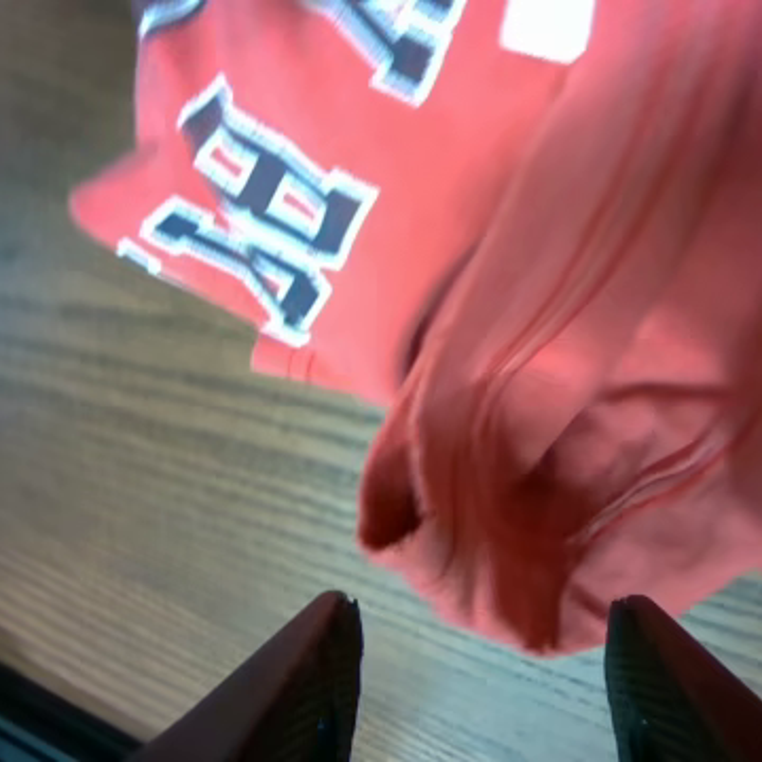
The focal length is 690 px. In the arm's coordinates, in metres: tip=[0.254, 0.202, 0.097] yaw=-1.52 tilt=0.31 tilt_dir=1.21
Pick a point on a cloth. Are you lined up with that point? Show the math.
Cloth: pixel (644, 422)
Going straight down, the gripper lands at: (565, 445)
Gap right in the image ≈ 0.016 m
Gap up in the image ≈ 0.006 m
Image right, in the arm's axes = (cos(yaw), sin(yaw)) = (cos(-1.52), sin(-1.52)) = (0.051, -0.999)
Image up, in the arm's axes = (-sin(yaw), cos(yaw)) = (0.999, 0.051)
Move = gap right × image right + gap up × image up = 0.016 × (0.051, -0.999) + 0.006 × (0.999, 0.051) = (0.007, -0.016) m
Goal = tip + move = (0.254, 0.202) + (0.007, -0.016) = (0.261, 0.186) m
Distance to move = √(0.007² + (-0.016)²) = 0.017 m
Lined up (within 0.02 m)? 0.017 < 0.02, so yes
